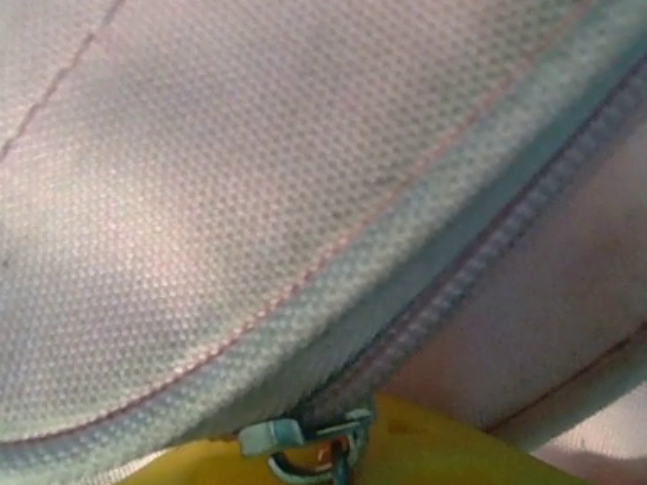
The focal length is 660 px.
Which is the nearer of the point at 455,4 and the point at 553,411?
the point at 455,4

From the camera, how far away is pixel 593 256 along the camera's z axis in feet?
0.278

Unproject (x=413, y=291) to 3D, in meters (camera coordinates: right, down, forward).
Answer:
(0.010, 0.006, 0.077)

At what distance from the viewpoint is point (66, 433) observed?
8.3cm

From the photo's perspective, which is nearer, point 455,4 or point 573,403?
point 455,4

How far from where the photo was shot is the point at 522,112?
0.069 m

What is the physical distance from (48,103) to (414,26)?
0.050 m

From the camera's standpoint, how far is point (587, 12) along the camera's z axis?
2.67 inches

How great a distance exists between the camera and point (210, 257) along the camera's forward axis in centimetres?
7.9

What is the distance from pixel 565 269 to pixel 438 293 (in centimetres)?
2.0

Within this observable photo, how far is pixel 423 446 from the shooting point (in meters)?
0.076

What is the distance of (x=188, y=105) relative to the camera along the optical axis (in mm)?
80

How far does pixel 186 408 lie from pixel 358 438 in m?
0.020

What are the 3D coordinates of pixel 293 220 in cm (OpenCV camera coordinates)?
(-0.3, -0.3, 7.6)

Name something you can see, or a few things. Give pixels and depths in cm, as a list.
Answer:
- backpack (217, 112): 7.9 cm

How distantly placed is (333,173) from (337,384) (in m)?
0.025

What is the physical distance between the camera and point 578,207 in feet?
0.265
